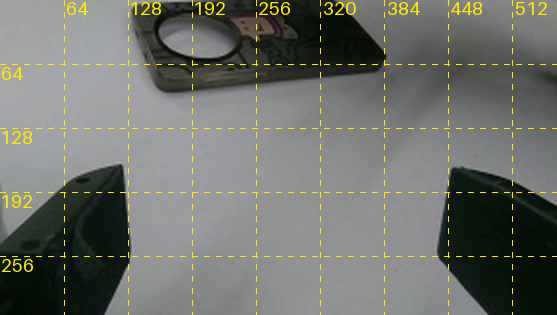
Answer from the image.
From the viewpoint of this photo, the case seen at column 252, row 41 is 27.8 centimeters away.
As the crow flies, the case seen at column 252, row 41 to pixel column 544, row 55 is 26.7 centimeters.
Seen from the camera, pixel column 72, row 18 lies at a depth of 26.6 centimeters.
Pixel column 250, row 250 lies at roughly 18.5 centimeters from the camera.
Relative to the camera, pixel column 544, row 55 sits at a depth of 38.5 centimeters.
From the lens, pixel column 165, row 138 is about 21.7 centimeters away.
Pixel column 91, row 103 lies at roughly 22.1 centimeters from the camera.
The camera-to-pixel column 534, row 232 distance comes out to 8.0 centimeters.
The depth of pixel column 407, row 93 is 29.9 centimeters.
